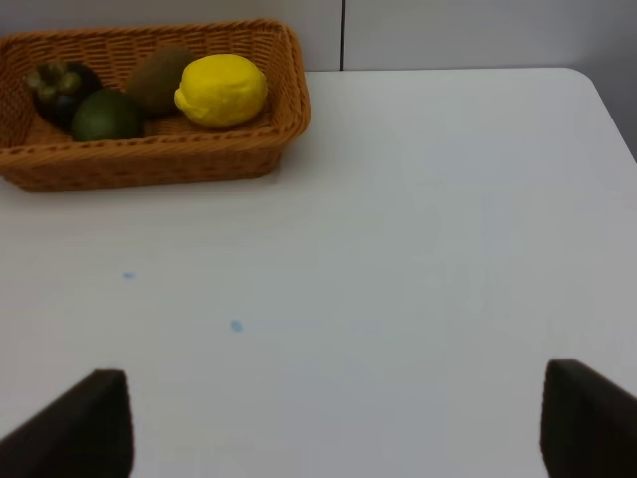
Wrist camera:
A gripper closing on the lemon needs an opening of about 0.081m.
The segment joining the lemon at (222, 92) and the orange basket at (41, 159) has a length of 0.164m.
